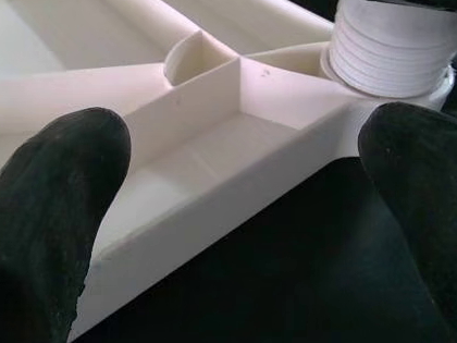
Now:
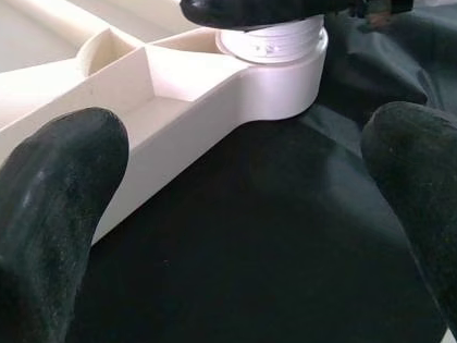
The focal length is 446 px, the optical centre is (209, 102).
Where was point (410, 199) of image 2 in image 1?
on the gripper
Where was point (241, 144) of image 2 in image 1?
[329, 179]
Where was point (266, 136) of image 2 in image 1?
[358, 174]
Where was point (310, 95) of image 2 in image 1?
hidden
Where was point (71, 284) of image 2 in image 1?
on the gripper
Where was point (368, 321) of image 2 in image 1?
out of view
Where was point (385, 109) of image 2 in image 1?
on the gripper
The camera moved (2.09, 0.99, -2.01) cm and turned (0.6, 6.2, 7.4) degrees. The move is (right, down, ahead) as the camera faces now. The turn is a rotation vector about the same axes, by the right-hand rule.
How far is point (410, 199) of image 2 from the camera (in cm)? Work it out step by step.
Match in image 1: it moves with the camera, so can't triangulate
Estimated depth ≈ 8.2 cm
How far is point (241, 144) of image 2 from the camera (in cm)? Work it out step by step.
Match in image 1: (329, 179)
Lens distortion: small
Corrected for the turn = (329, 179) rotated by (-0.6, -6.2, -7.4) degrees = (288, 169)
Shift in x = 288 − 241 = 47 px
Pixels from centre = 288 − 209 = 79 px
Depth = (focal length × move right − pixels from centre × move ahead) ÷ shift = (446 × 2.09 − 79 × (-2.01)) ÷ 47 = (932.14 − (-158.79)) ÷ 47 = 1090.93 ÷ 47 = 23.2 cm
